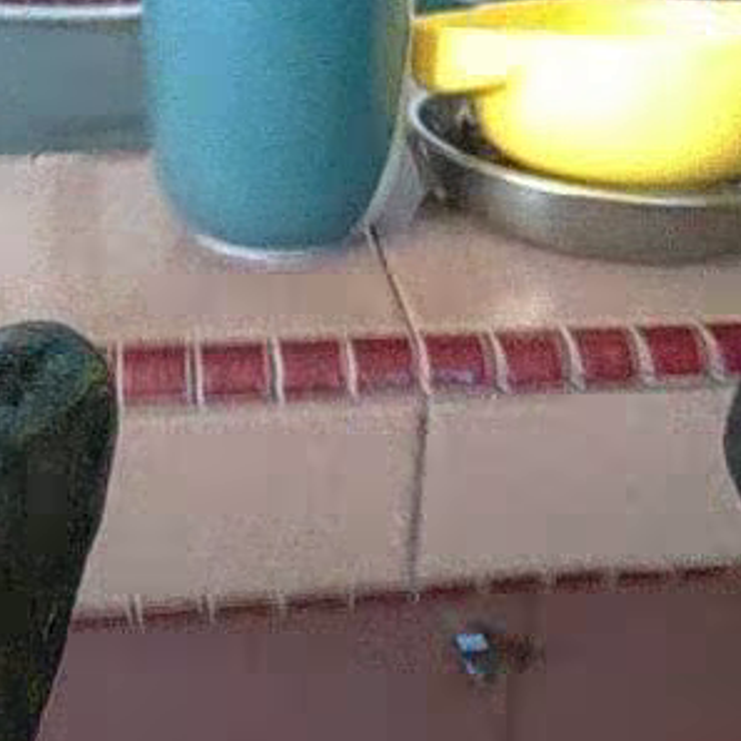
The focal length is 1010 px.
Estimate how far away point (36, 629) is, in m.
0.080
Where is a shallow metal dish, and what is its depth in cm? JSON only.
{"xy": [582, 220], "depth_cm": 30.1}
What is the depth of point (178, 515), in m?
0.260
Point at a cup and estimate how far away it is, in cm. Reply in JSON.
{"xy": [273, 28], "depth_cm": 26.4}
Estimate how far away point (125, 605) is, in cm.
27.4
